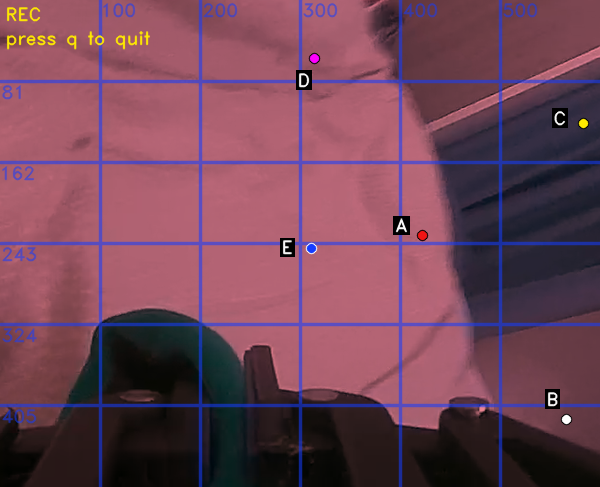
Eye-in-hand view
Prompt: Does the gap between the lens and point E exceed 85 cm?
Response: no

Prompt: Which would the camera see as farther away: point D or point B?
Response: point B

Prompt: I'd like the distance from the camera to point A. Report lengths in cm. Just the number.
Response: 59

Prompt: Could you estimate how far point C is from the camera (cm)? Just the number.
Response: 184

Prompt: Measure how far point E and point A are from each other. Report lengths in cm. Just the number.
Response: 17

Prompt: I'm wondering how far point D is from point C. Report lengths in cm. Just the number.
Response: 161

